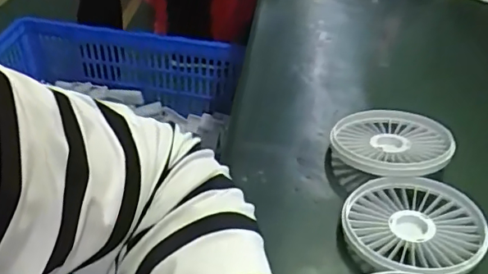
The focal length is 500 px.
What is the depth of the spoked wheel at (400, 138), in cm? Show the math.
Edge pixels: (329, 143), (456, 143)
Actual size ≈ 10.0 cm
Apparent size = 456 − 329 = 127 px
Distance from the camera = focal length × actual size / apparent size = 500 × 10.0 / 127 = 39.4 cm
